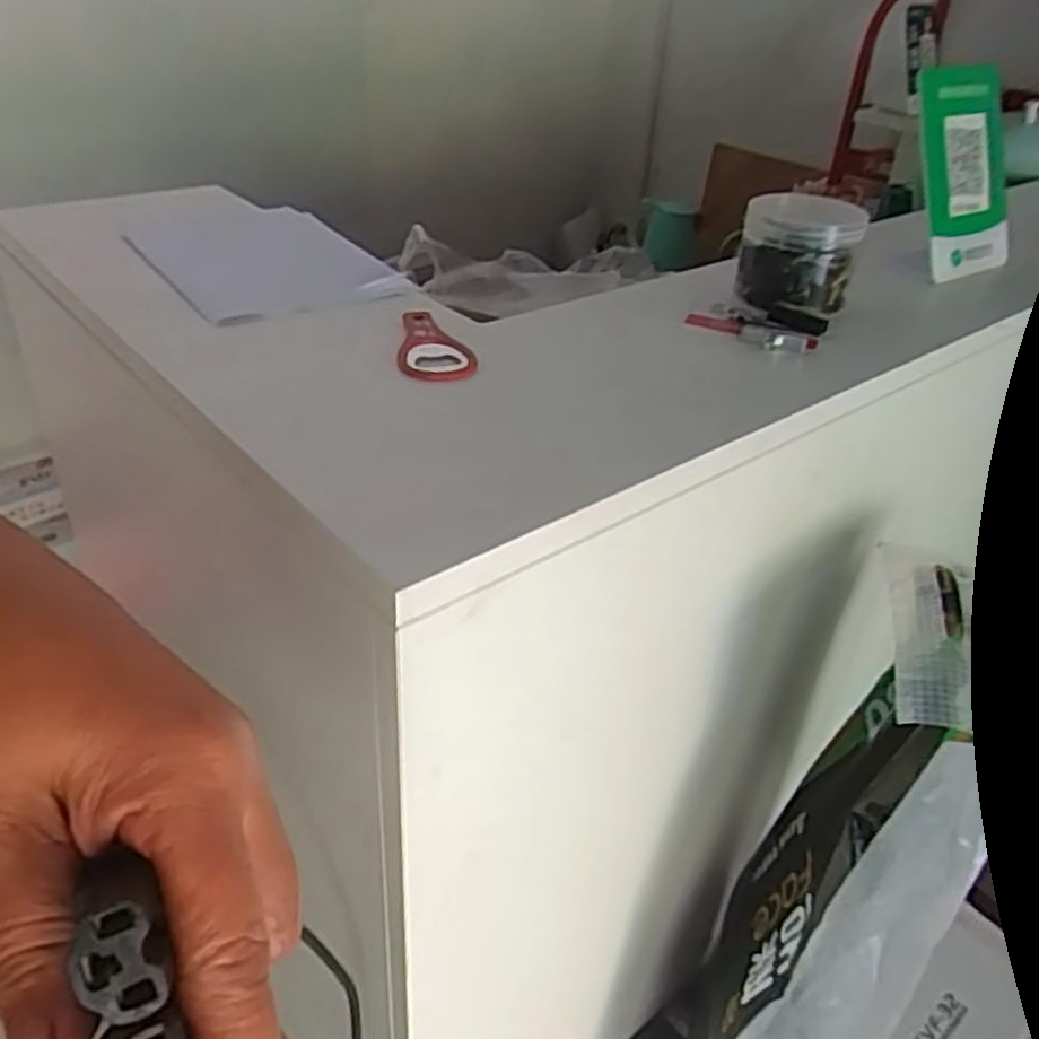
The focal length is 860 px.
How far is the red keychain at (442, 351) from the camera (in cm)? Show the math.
Opposite edges: (396, 358), (477, 358)
Physical size ≈ 4.9 cm
Size in the image = 477 - 396 = 81 px
Depth = focal length × physical size / size in the image = 860 × 4.9 / 81 = 52.0 cm
